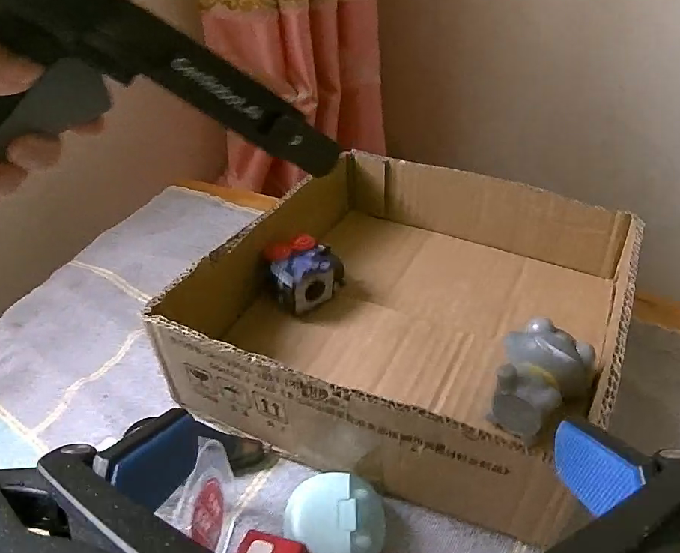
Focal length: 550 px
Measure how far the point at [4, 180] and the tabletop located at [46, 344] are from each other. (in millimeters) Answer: 246 mm
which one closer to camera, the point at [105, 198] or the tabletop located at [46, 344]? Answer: the tabletop located at [46, 344]
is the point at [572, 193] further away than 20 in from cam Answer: yes
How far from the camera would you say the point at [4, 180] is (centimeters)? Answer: 19.0 cm
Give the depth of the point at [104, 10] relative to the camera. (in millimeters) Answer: 154 mm
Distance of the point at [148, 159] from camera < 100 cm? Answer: yes
